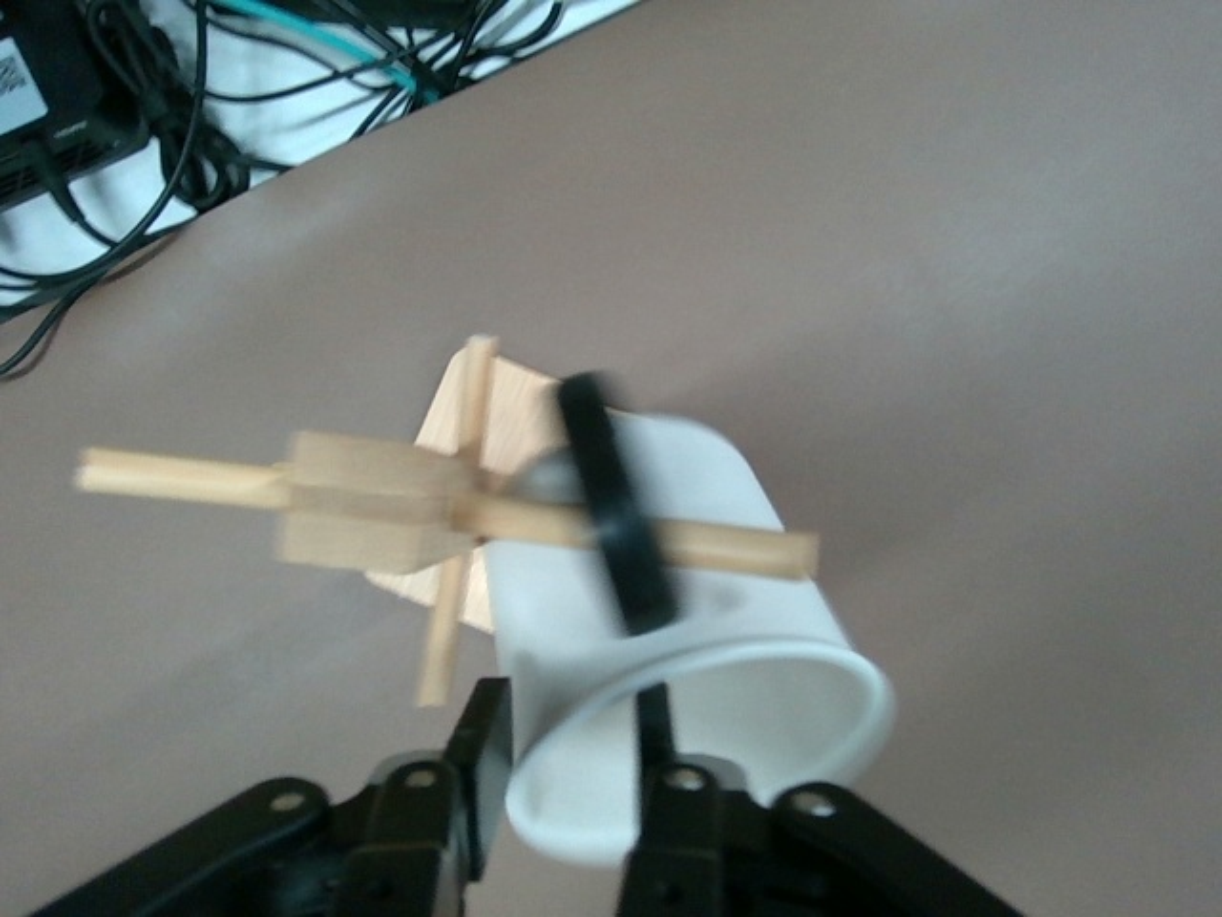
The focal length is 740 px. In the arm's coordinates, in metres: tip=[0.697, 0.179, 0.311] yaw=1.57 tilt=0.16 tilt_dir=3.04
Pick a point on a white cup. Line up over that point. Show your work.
White cup: at (774, 692)
Spot straight below the gripper: (570, 746)
Offset right in the image ≈ 0.054 m
Offset up in the image ≈ 0.001 m
Image right, in the arm's axes = (cos(yaw), sin(yaw)) = (cos(1.57), sin(1.57)) = (0.001, 1.000)
Image up, in the arm's axes = (-sin(yaw), cos(yaw)) = (-1.000, 0.001)
Move = offset right × image right + offset up × image up = 0.054 × (0.001, 1.000) + 0.001 × (-1.000, 0.001) = (-0.001, 0.054) m
Goal = tip + move = (0.697, 0.179) + (-0.001, 0.054) = (0.696, 0.233) m
Length of the move = √((-0.001)² + 0.054²) = 0.054 m
Already lined up (within 0.02 m)? 0.054 ≥ 0.02, so no
